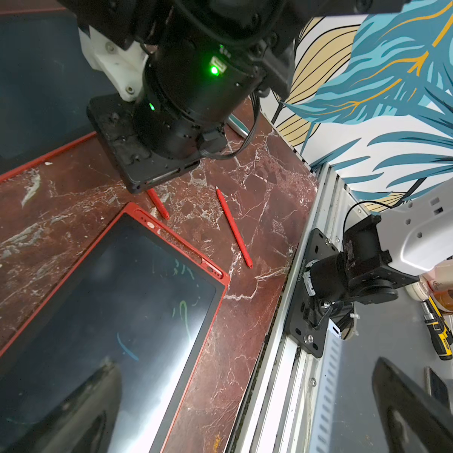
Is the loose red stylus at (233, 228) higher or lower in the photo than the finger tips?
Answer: Higher
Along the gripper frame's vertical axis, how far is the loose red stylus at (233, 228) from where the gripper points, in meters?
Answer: 0.08 m down
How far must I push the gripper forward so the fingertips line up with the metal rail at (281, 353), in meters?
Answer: Approx. 0.16 m
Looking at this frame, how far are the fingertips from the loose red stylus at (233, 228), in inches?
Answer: Approx. 10 in
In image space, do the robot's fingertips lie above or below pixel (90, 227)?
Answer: Below
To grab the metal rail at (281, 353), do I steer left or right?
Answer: Right
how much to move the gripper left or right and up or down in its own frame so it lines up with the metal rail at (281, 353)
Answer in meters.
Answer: 0.05 m right, 0.20 m down
